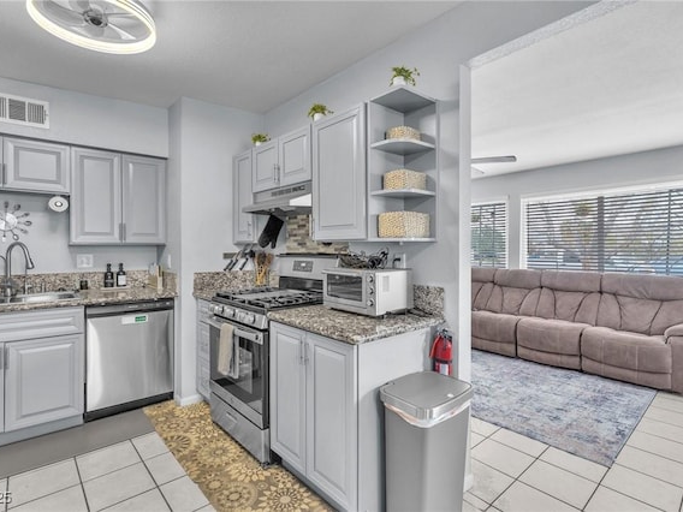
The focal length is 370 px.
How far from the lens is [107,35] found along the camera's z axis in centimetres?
217

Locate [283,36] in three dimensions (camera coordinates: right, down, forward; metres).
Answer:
(-0.38, -1.42, 2.39)

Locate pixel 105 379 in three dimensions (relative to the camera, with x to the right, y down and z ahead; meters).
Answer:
(-1.91, 1.00, 2.92)

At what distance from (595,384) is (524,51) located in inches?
131

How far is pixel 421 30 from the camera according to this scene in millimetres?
2285

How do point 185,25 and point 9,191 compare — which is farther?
point 9,191

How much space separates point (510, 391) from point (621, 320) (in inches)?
72.2

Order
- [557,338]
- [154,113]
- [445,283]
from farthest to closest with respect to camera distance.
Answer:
[557,338] > [154,113] > [445,283]

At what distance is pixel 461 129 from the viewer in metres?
2.09

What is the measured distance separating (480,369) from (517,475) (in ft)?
6.73

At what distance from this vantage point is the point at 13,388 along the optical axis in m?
2.54

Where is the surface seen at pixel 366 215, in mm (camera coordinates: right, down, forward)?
(143, -237, 2192)

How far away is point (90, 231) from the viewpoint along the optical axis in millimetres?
3208

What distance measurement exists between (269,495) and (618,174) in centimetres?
540

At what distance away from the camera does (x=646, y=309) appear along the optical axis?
4276 mm

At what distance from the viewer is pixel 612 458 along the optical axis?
99.4 inches

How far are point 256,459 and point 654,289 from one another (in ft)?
15.0

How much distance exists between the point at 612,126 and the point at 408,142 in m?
2.99

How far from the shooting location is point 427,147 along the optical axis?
7.07 feet

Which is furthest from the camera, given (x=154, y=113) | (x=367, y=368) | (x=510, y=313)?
(x=510, y=313)

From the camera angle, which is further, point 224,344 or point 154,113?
point 154,113

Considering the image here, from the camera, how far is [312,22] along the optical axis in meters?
2.24

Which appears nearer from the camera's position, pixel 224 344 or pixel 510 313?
pixel 224 344
